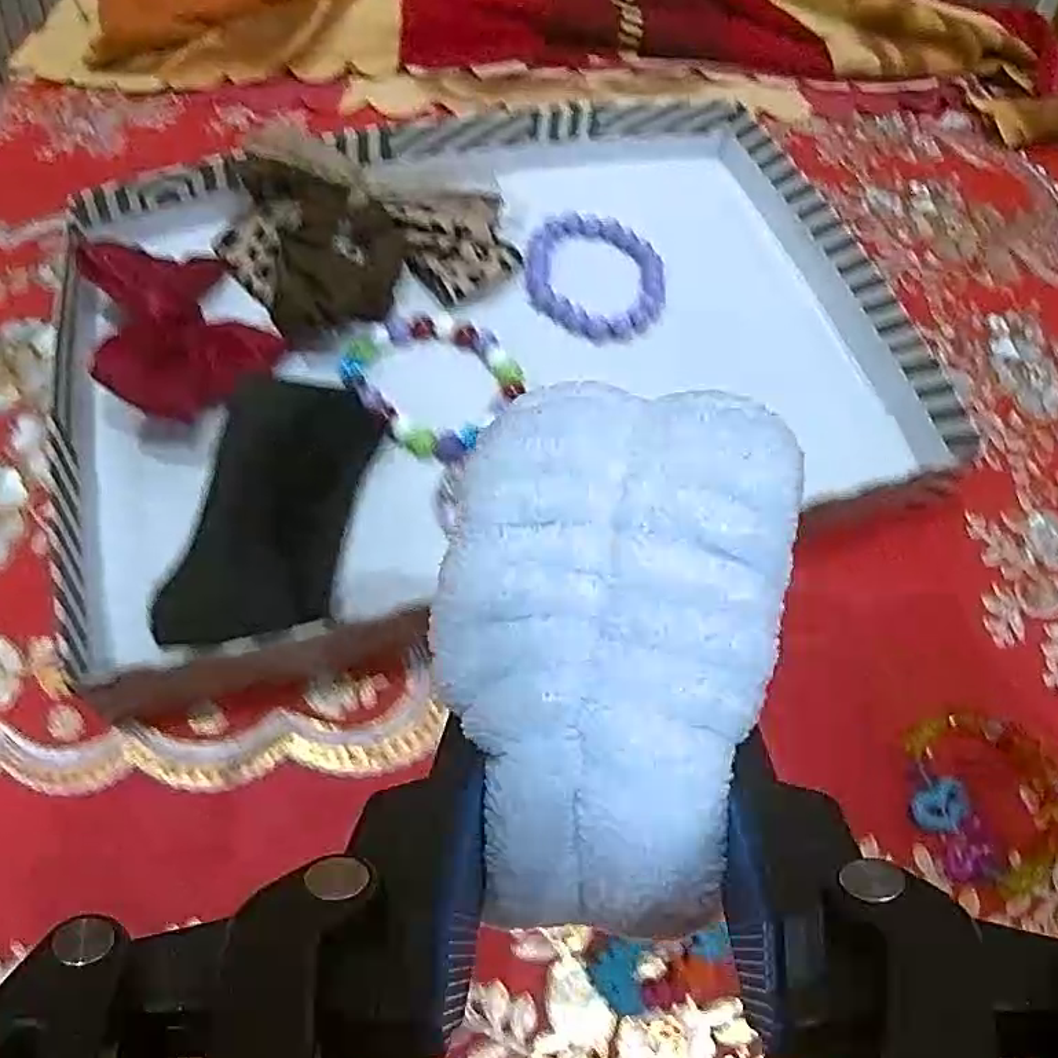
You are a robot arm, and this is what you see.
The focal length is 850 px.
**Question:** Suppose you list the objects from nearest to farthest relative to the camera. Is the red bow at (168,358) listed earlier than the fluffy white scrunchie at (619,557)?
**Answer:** No.

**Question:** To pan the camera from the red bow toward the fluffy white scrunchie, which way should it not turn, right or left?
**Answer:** Left.

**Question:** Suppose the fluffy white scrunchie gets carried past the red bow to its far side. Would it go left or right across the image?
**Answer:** Left.

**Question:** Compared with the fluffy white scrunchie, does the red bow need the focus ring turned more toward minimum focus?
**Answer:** No.

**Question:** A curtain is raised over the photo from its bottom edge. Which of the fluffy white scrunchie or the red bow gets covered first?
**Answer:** The fluffy white scrunchie.

